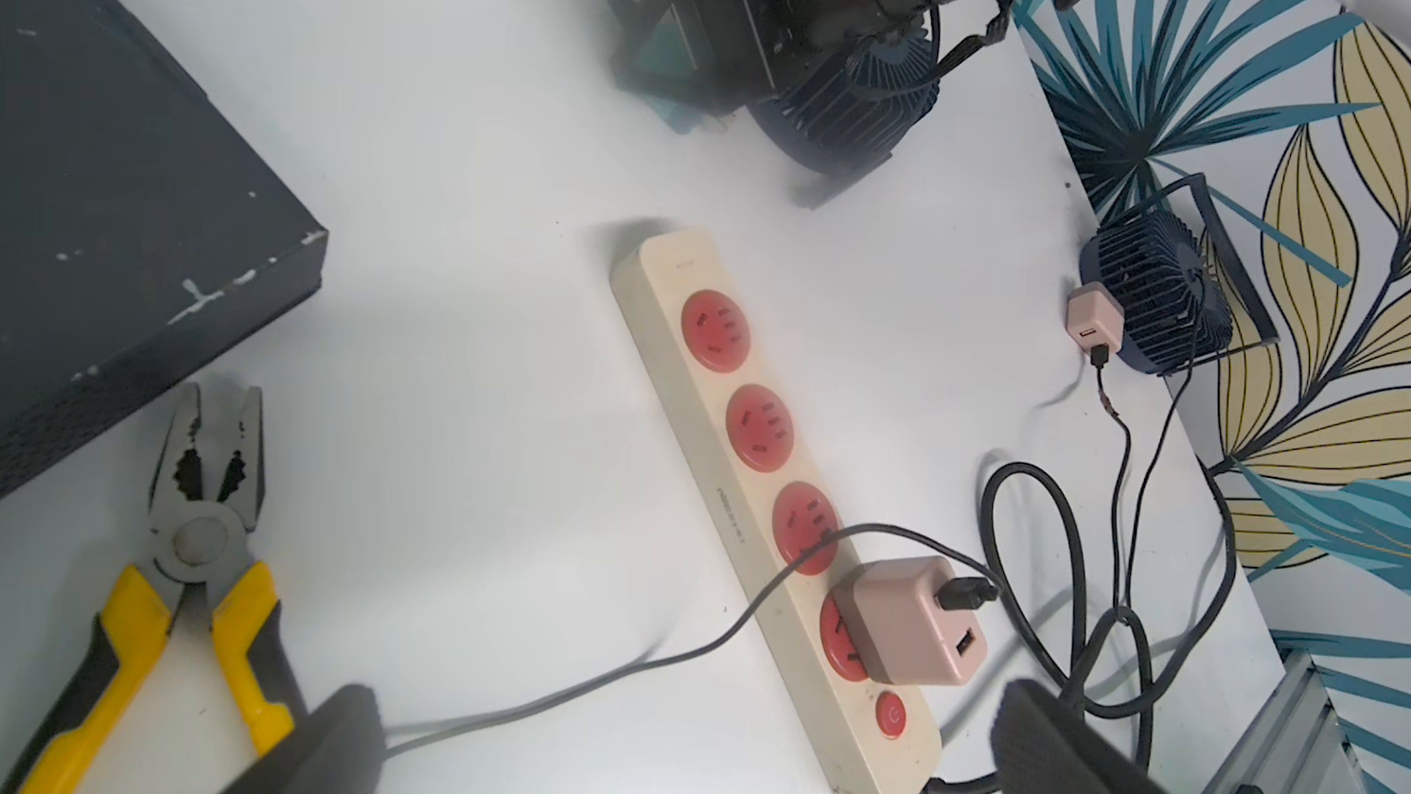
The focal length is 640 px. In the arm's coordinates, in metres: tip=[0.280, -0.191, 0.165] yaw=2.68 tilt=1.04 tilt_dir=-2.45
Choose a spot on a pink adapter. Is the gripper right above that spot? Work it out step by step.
Pink adapter: pixel (909, 626)
Spot straight below the gripper: (429, 685)
Gap right in the picture: about 0.158 m
Gap up in the picture: about 0.017 m
Picture right, in the arm's axes = (cos(yaw), sin(yaw)) = (cos(2.68), sin(2.68)) = (-0.895, 0.445)
Picture up, in the arm's axes = (-sin(yaw), cos(yaw)) = (-0.445, -0.895)
Move = gap right * picture right + gap up * picture up = 0.158 * (-0.895, 0.445) + 0.017 * (-0.445, -0.895) = (-0.149, 0.055) m
New position = tip + move = (0.280, -0.191) + (-0.149, 0.055) = (0.131, -0.136) m
Distance to move = sqrt((-0.149)^2 + 0.055^2) = 0.159 m
Lined up (within 0.02 m)? 0.159 >= 0.02, so no
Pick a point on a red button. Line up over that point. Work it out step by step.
Red button: pixel (890, 714)
Spot straight below the gripper: (429, 685)
Gap right in the picture: about 0.183 m
Gap up in the picture: about -0.013 m
Picture right, in the arm's axes = (cos(yaw), sin(yaw)) = (cos(2.68), sin(2.68)) = (-0.895, 0.445)
Picture up, in the arm's axes = (-sin(yaw), cos(yaw)) = (-0.445, -0.895)
Move = gap right * picture right + gap up * picture up = 0.183 * (-0.895, 0.445) + (-0.013) * (-0.445, -0.895) = (-0.158, 0.093) m
New position = tip + move = (0.280, -0.191) + (-0.158, 0.093) = (0.122, -0.098) m
Distance to move = sqrt((-0.158)^2 + 0.093^2) = 0.183 m
Lined up to begin with (within 0.02 m)? 0.183 >= 0.02, so no
